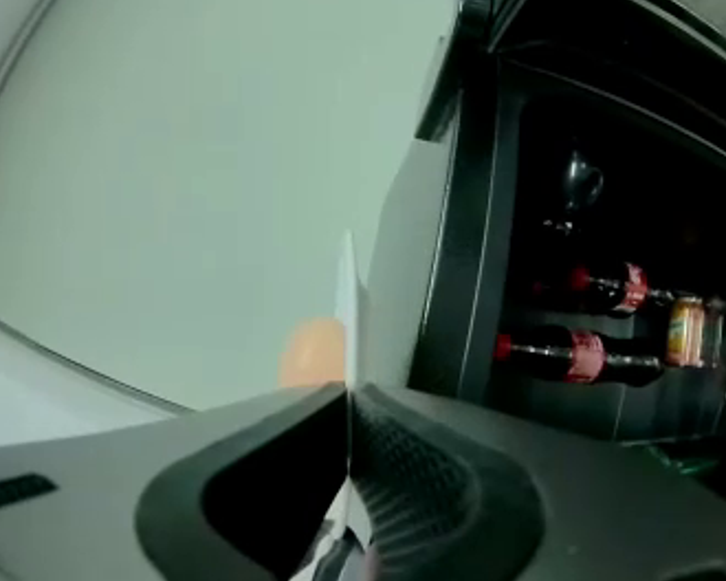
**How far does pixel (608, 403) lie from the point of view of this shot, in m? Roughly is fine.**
0.43

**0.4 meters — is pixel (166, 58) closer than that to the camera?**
no

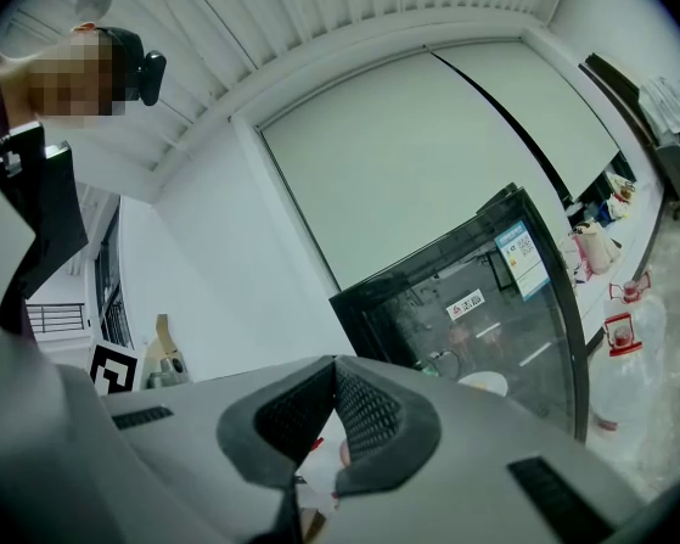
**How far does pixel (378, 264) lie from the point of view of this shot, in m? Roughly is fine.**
1.01

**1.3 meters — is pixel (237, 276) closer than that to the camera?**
yes

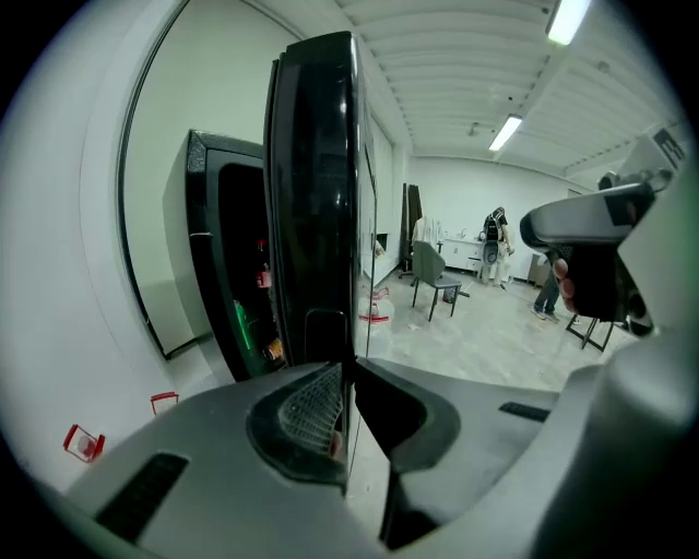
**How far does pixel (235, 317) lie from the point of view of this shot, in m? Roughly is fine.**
0.18

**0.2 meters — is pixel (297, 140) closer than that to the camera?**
yes

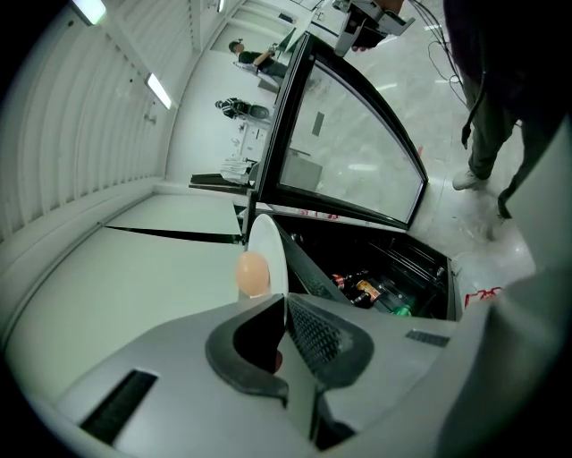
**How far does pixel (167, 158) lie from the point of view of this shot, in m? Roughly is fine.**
2.70

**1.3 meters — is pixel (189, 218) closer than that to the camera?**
no

